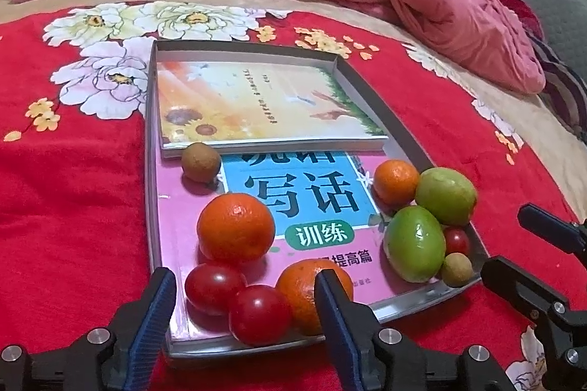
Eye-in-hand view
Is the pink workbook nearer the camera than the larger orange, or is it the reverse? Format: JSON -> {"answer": "larger orange"}
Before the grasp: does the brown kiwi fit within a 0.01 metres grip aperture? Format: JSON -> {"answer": false}
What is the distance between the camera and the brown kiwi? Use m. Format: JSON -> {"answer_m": 0.20}
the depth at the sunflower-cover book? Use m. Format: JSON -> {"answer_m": 0.27}
